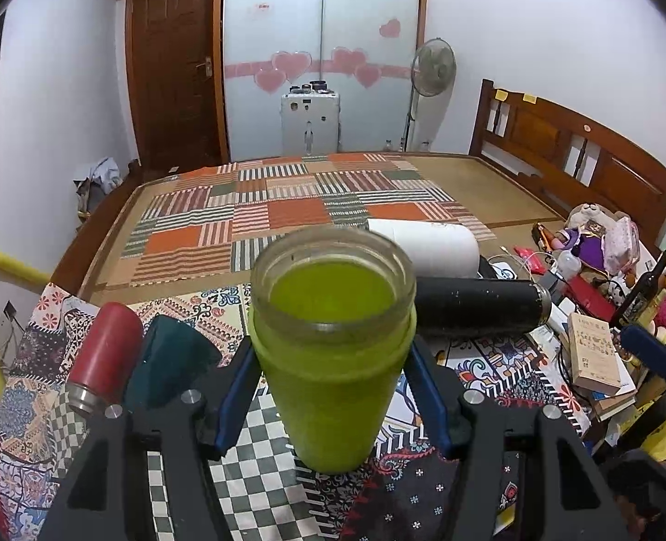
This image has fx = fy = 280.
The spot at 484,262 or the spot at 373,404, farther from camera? The spot at 484,262 is the farther one.
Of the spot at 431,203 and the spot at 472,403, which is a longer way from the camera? I'd go with the spot at 431,203.
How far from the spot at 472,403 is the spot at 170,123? Around 288.2 cm, point to point.
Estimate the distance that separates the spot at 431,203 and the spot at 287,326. ~99.2 cm
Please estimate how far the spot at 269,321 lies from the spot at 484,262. Somewhere around 57.8 cm.
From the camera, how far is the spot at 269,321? About 7.8 cm.
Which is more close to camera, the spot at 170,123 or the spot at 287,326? The spot at 287,326 is nearer the lens.
